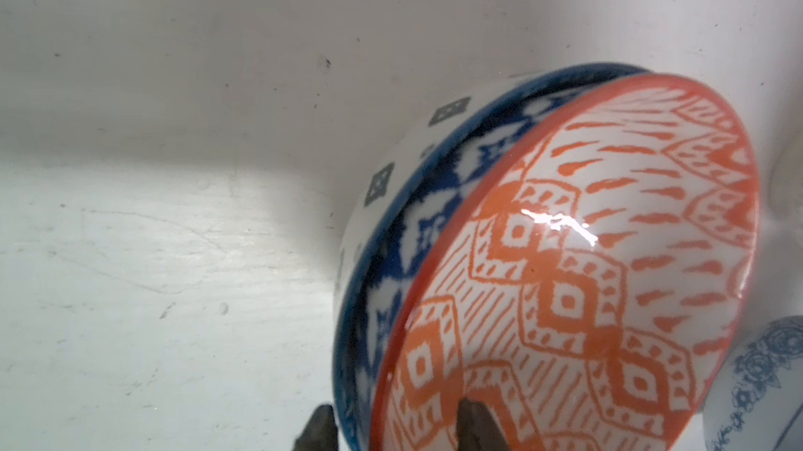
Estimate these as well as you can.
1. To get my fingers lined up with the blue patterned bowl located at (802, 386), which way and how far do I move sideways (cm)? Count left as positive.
-18.7
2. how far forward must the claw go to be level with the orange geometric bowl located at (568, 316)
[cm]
5.4
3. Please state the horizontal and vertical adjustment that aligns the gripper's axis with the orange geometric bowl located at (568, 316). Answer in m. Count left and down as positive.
-0.054, 0.025
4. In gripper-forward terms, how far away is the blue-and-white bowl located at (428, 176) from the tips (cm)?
1.5
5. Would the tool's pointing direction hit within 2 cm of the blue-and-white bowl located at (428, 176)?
No
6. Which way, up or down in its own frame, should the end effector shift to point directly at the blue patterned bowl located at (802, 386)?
down
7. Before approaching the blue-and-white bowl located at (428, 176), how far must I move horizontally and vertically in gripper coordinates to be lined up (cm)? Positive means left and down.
-0.4, -4.5
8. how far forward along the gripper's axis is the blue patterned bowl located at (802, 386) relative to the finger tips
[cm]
9.0
